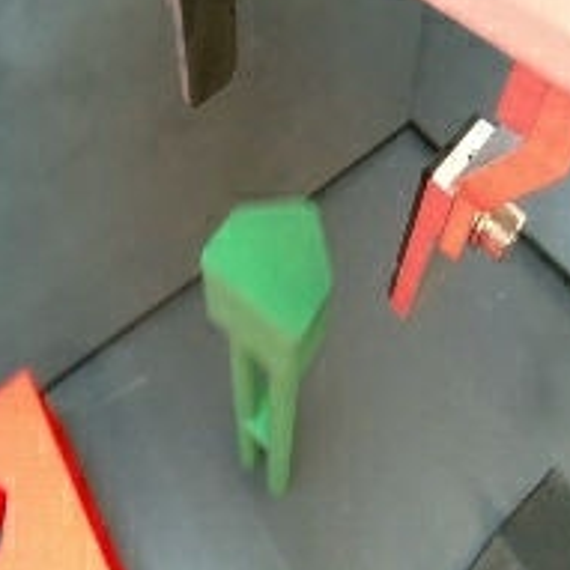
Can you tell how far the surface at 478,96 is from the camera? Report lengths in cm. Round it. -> The z-distance from the camera to the surface at 478,96 is 37 cm.
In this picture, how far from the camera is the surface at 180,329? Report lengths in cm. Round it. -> The depth of the surface at 180,329 is 31 cm.
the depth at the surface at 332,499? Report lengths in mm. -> In this image, the depth of the surface at 332,499 is roughly 268 mm.
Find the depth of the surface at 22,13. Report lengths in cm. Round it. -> The estimated depth of the surface at 22,13 from the camera is 25 cm.
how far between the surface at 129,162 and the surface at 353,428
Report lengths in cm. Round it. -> The distance from the surface at 129,162 to the surface at 353,428 is 19 cm.
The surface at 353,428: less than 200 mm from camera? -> no
